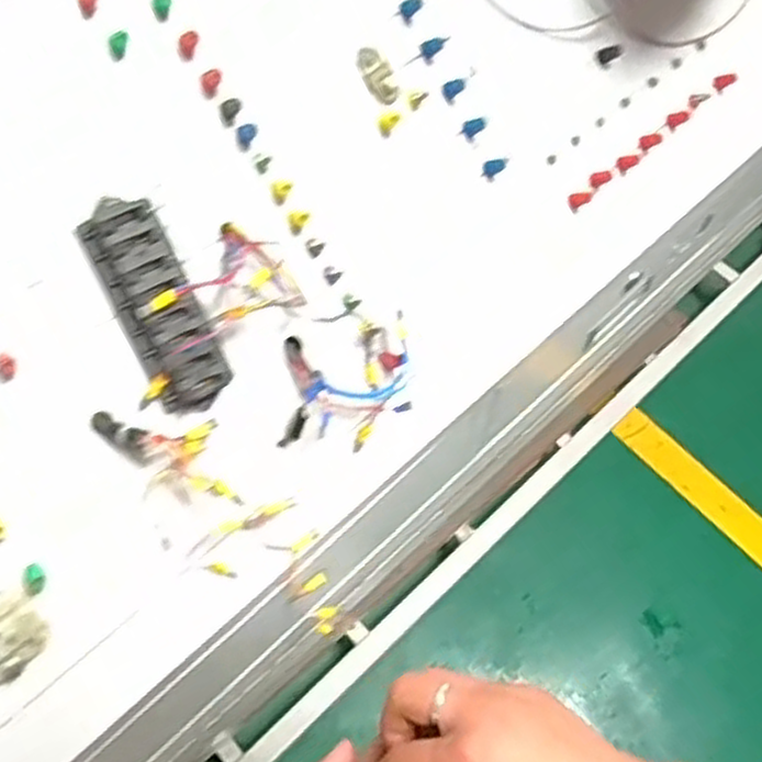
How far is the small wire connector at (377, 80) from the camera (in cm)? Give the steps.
Edges: (362, 47), (392, 104)
Real span ≈ 4.8 cm
Span in the image = √((392 - 362)² + (104 - 47)²) = 64 px
Focal length ≈ 810 px
Distance from the camera = focal length × real span / span in the image = 810 × 4.8 / 64 = 60.8 cm
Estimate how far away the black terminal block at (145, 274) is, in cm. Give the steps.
Edges: (103, 198), (207, 409)
Real span ≈ 15.3 cm
Span in the image = √((207 - 103)² + (409 - 198)²) = 235 px
Distance from the camera = focal length × real span / span in the image = 810 × 15.3 / 235 = 52.7 cm
